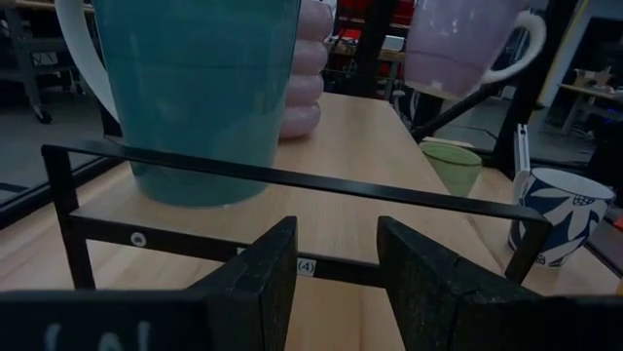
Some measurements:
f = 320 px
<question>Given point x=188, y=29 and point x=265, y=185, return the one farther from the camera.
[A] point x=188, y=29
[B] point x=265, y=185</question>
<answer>[B]</answer>
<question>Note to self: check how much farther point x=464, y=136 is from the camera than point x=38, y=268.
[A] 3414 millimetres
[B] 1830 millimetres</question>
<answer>[A]</answer>
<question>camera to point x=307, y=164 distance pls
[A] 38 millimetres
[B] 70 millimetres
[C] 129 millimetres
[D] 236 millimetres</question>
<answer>[D]</answer>
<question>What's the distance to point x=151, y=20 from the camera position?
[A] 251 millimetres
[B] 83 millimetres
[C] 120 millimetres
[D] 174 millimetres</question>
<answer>[C]</answer>
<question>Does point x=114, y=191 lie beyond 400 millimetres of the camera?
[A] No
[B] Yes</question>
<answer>[A]</answer>
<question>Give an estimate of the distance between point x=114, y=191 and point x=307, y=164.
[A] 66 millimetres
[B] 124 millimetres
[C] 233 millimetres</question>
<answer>[B]</answer>
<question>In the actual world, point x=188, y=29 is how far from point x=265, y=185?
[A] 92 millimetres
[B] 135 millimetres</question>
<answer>[A]</answer>
